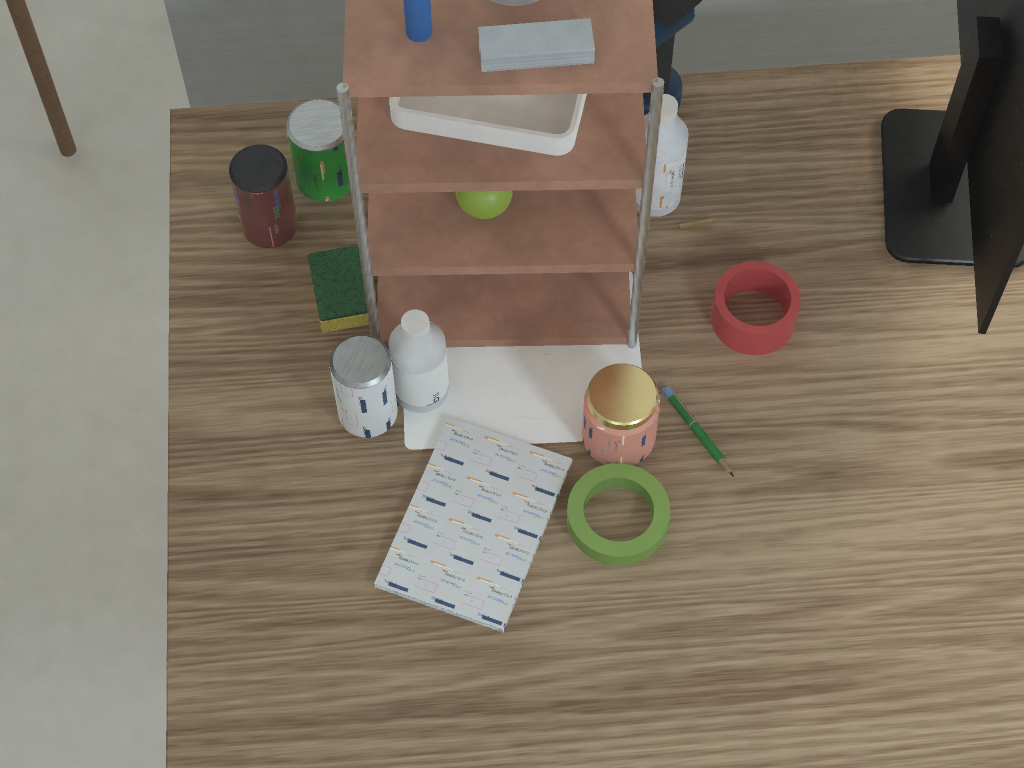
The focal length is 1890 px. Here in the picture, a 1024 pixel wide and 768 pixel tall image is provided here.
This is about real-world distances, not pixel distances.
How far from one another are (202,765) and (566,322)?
63.7 centimetres

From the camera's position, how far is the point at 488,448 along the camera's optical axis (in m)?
2.082

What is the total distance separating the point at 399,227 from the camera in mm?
2032

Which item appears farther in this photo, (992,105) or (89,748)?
(89,748)

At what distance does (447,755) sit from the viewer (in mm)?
1924

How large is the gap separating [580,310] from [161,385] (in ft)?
3.551

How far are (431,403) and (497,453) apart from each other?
0.094 m

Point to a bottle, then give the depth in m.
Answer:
(419, 363), 2.023 m

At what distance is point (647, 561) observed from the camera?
79.80 inches

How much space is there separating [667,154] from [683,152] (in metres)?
0.027

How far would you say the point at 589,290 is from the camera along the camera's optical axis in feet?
7.132

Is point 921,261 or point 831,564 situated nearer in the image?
point 831,564

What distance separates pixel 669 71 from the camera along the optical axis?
2.258m

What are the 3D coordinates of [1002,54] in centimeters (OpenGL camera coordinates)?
(52.0, 34.9, -200.4)

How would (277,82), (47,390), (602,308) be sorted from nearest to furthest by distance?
(602,308), (277,82), (47,390)

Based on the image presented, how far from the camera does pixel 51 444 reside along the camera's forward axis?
2.979 metres

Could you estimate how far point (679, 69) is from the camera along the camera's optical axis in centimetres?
262.6

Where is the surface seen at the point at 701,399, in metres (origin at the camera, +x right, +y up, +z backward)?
(0.213, -0.017, -2.122)
